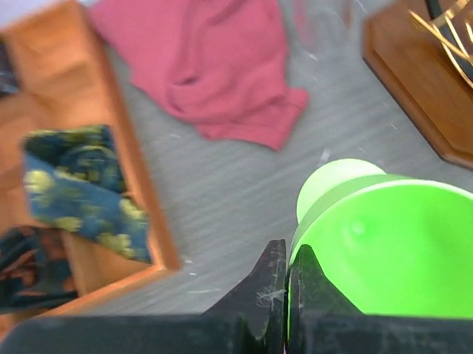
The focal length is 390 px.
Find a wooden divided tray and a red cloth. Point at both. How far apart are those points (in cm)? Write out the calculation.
Wooden divided tray: pixel (57, 53), depth ~ 49.1 cm
Red cloth: pixel (198, 33), depth ~ 44.2 cm
Gap across the image ~ 19.2 cm
Depth gap = 49.1 - 44.2 = 4.9 cm
Distance = sqrt(gap across the image**2 + depth gap**2) = sqrt(19.2**2 + 4.9**2) = 19.8 cm
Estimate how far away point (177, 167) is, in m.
0.449
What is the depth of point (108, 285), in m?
0.386
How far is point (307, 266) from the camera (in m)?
0.115
